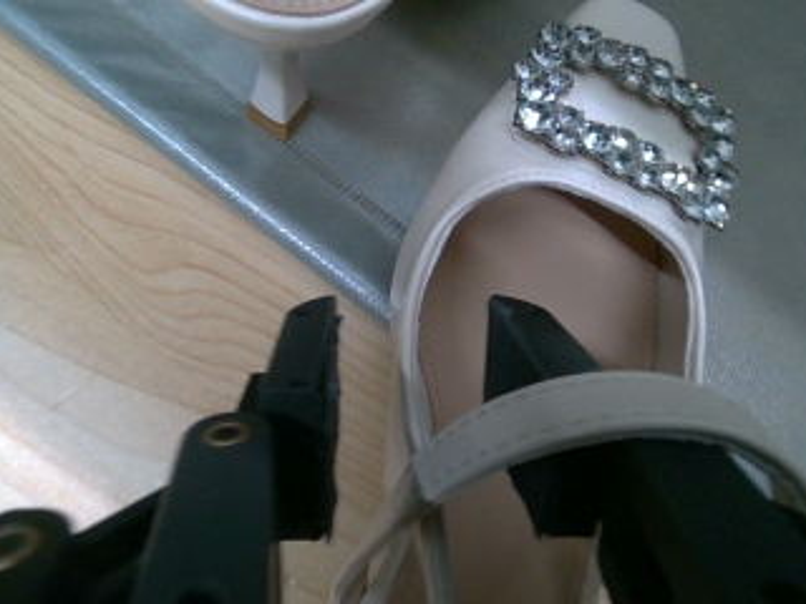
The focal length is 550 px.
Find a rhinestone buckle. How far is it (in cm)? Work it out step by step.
Position in the image: (698, 187)
Edge pixels: (522, 61), (735, 169)
Size in the image = sqrt((735 - 522)^2 + (169 - 61)^2) = 239 px
True size: about 5.7 cm
Distance = focal length * true size / size in the image = 550 * 5.7 / 239 = 13.1 cm
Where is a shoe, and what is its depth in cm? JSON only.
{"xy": [537, 252], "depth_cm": 16.3}
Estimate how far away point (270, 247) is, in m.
0.168
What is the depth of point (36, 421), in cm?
15.0
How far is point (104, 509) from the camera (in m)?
0.148
